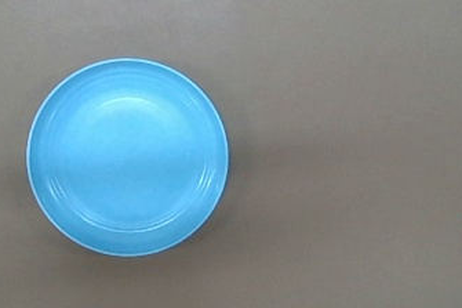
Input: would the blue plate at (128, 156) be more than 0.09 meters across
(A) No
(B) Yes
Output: B
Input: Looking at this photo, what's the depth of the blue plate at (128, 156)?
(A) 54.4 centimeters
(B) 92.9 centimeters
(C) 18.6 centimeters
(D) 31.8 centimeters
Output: A
